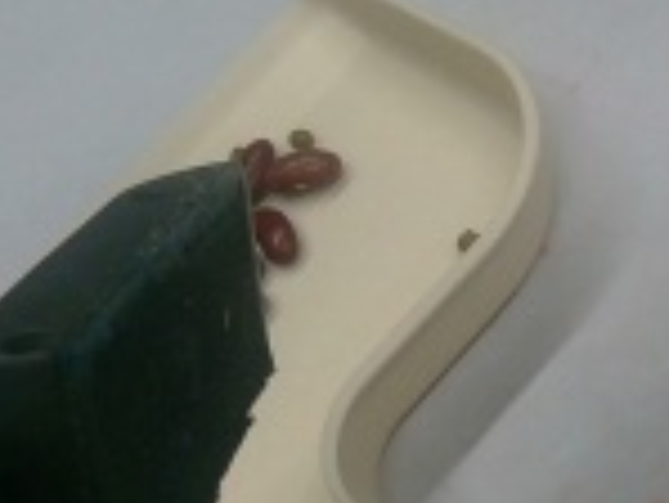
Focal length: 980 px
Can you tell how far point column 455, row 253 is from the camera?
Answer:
Approx. 7.2 inches
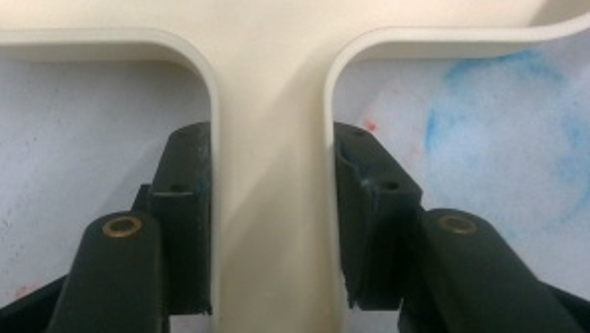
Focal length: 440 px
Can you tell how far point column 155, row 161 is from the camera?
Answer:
Approx. 4.2 inches
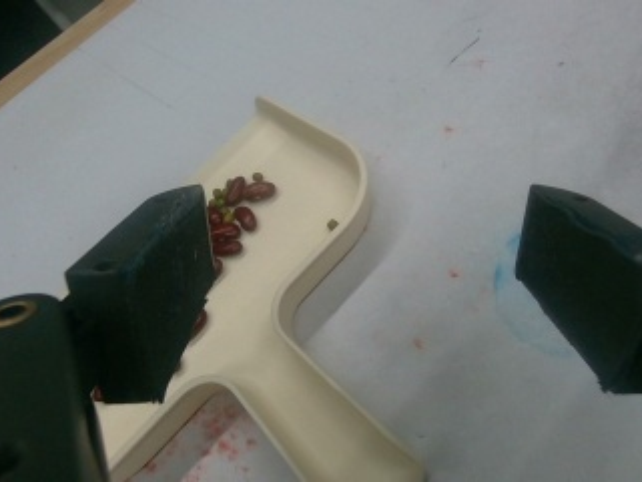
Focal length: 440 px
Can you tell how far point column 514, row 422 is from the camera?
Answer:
Approx. 5.1 inches
